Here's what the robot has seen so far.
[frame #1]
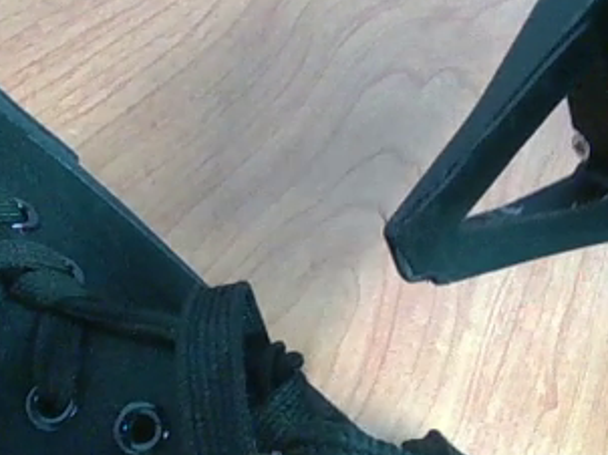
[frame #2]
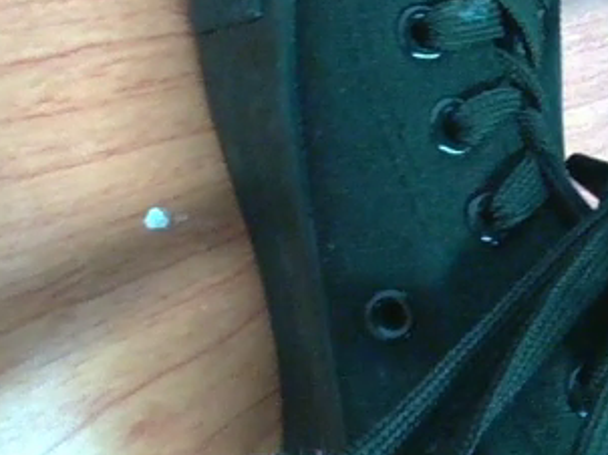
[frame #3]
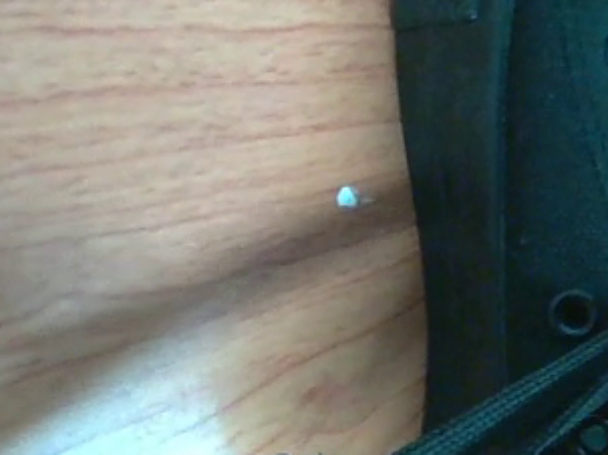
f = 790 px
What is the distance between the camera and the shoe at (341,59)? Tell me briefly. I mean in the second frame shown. 12.9 cm, roughly.
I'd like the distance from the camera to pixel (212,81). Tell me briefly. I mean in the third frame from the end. Around 25.6 cm.
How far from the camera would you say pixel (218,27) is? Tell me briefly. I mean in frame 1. Looks like 26.8 cm.
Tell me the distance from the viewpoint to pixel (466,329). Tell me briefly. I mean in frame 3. Maybe 15.3 cm.
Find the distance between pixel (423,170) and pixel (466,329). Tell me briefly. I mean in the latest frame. Best guess: 3.3 cm.
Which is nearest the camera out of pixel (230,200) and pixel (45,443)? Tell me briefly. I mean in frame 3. It's pixel (45,443).
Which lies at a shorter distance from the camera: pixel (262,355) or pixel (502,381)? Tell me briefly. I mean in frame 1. The closer one is pixel (262,355).
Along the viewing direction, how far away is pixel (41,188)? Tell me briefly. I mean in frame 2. 13.0 cm.
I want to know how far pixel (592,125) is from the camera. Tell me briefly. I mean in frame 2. Its depth is about 24.9 cm.
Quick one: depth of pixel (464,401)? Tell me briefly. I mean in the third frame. It's about 15.3 cm away.
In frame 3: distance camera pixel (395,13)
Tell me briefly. I'd estimate 16.0 cm.
